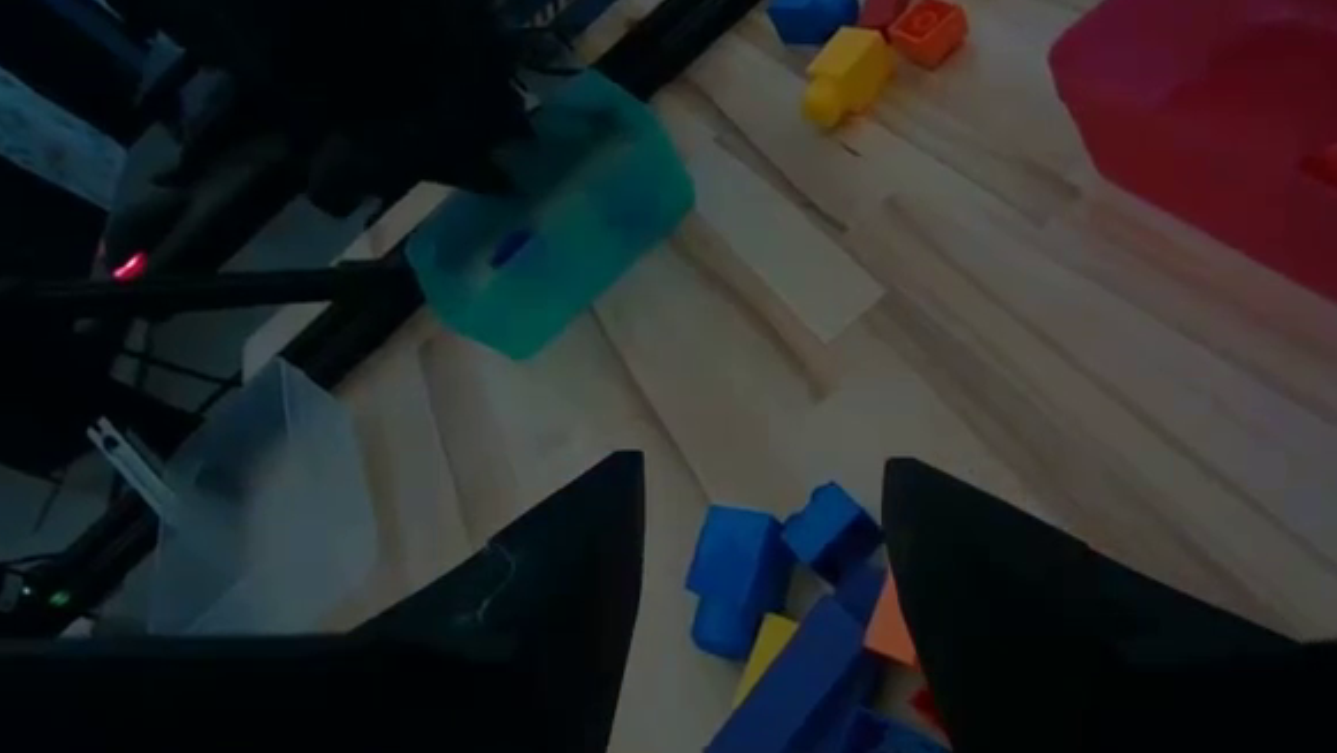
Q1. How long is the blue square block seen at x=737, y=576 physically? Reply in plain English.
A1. Maybe 59 mm.

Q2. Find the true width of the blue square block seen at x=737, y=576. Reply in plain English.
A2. 41 mm, roughly.

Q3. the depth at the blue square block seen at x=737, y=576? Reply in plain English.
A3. I'd say 304 mm.

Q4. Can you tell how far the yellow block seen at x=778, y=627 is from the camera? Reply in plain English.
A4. Depth: 299 mm.

